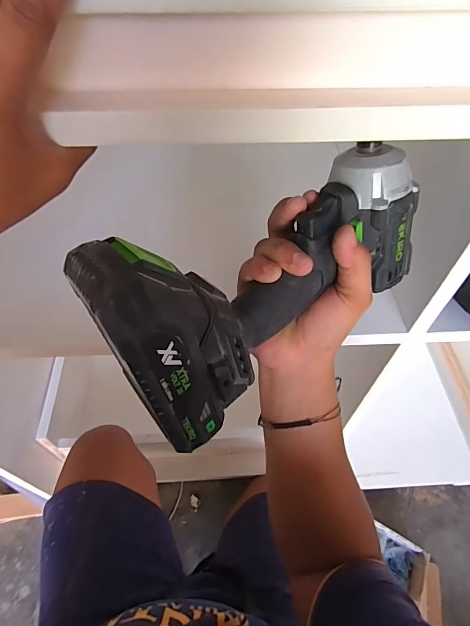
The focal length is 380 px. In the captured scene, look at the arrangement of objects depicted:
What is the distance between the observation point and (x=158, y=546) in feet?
1.86

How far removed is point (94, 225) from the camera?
51.9 cm

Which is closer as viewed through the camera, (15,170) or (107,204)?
(15,170)

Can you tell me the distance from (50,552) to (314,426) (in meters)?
0.46

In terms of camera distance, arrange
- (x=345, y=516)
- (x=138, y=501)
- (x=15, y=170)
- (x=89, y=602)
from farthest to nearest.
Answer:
(x=138, y=501) > (x=89, y=602) > (x=345, y=516) > (x=15, y=170)

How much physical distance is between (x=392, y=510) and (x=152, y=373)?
90.1 centimetres

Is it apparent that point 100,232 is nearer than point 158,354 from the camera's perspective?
No

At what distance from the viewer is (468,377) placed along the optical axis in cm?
92.3

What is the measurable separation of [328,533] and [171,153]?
49.1 centimetres

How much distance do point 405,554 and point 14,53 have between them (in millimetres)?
959

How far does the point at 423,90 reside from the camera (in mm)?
218

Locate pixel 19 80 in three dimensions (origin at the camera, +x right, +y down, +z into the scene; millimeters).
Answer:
(-90, -97, 159)

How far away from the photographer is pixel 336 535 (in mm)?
334

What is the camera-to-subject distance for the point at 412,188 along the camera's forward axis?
0.845 feet

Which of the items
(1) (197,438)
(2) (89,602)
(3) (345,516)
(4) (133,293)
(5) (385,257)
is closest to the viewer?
(4) (133,293)

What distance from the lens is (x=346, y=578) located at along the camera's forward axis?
297mm

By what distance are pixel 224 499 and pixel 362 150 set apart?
2.664 ft

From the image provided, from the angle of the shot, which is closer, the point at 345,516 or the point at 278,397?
the point at 278,397

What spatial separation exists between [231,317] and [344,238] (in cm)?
9.2

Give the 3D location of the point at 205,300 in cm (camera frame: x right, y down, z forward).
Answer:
(-1.6, -0.7, 20.4)

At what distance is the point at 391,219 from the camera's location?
0.26 meters

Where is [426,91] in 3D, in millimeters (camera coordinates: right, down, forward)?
(110, -127, 218)

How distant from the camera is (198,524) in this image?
84.5 centimetres
